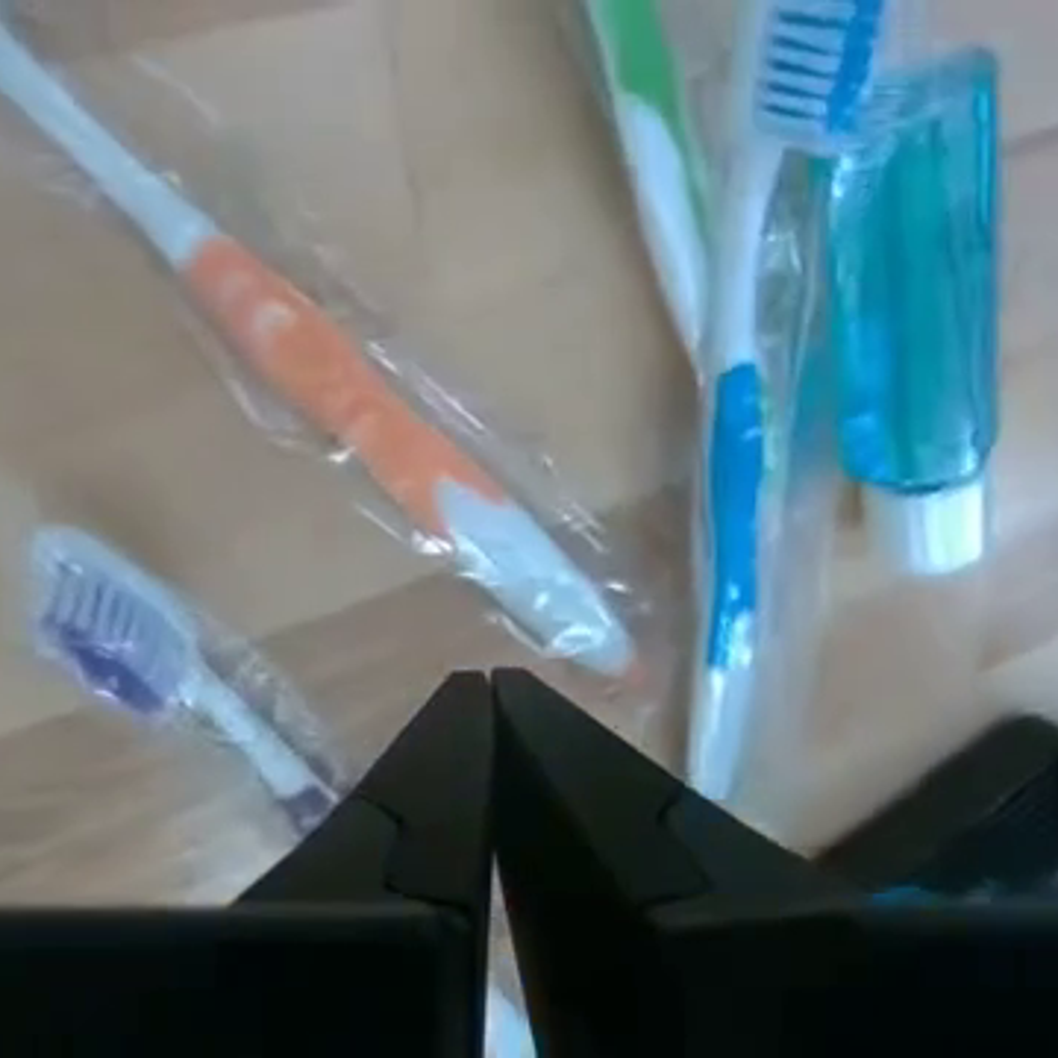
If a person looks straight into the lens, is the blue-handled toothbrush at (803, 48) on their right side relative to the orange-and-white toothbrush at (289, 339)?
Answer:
no
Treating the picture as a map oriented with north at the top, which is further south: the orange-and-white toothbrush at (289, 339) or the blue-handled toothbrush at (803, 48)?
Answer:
the orange-and-white toothbrush
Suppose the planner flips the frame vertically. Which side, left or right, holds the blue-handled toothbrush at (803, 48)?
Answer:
right
